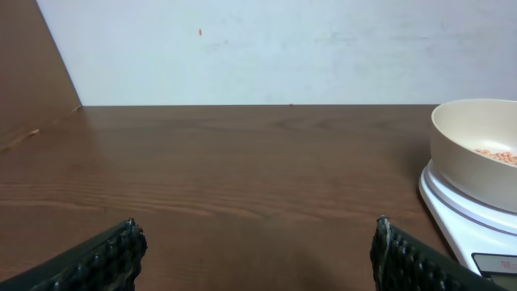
(1) Can you tell how far the scale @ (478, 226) is from the camera? Roughly is fine. Don't use digits.
Solution: ten inches
(2) To get my fingers lined up with the scale, which way and how far do I move sideways? Roughly is fine. Don't use digits.
Solution: right by nine inches
